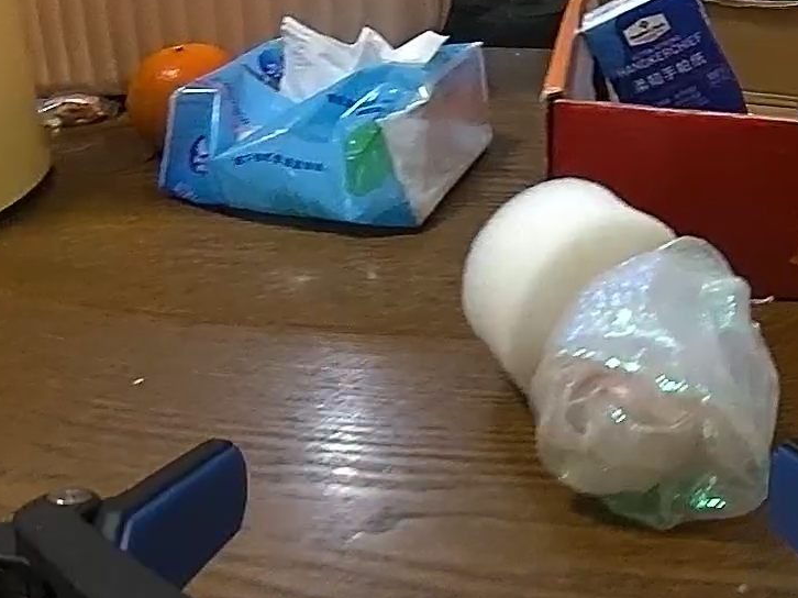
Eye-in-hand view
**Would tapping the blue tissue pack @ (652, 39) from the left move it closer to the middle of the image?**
no

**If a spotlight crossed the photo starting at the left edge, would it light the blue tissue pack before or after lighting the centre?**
after

